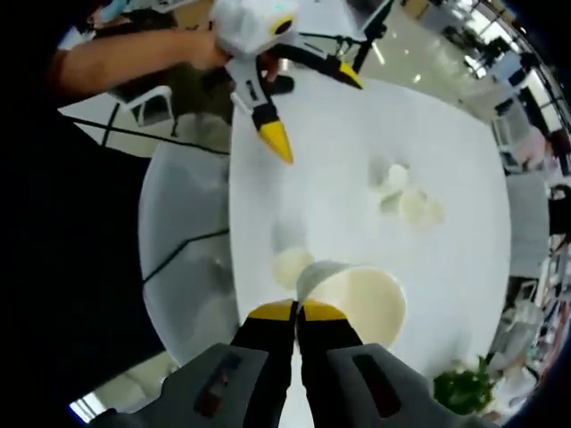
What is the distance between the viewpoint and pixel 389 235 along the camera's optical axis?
39.6 cm

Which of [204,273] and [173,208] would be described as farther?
[204,273]

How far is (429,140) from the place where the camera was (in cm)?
43.0

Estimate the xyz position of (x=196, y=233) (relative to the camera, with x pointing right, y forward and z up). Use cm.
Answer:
(-18.8, 32.7, -3.1)

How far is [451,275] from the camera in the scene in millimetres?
400

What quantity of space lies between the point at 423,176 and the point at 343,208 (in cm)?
26.0

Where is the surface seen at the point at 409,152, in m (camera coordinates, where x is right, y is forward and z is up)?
(0.307, 0.419, 0.174)

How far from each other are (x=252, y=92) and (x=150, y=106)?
758mm

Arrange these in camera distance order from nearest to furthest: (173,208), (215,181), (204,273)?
(173,208)
(204,273)
(215,181)

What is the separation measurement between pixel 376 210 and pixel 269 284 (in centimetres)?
28.3

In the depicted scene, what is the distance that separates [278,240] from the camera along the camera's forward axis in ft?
1.246

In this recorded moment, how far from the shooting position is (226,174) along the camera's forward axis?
40.5 cm

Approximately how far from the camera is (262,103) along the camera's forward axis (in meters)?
0.164

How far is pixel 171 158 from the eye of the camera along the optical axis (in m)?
0.260

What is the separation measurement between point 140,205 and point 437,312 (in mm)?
751

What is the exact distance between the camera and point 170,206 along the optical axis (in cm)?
27.1

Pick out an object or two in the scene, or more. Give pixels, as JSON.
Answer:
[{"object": "held cup", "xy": [357, 302]}, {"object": "single cup", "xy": [291, 265]}]

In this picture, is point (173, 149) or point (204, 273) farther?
point (204, 273)
